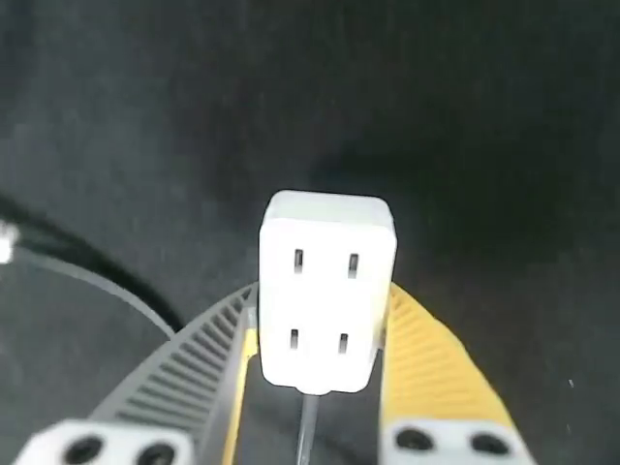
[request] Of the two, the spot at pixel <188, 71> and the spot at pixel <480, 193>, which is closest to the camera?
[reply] the spot at pixel <188, 71>
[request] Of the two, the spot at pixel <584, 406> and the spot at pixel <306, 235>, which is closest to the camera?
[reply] the spot at pixel <306, 235>
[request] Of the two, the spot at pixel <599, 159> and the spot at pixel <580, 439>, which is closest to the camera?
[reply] the spot at pixel <599, 159>
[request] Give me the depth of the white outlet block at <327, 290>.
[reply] ~10.5 centimeters
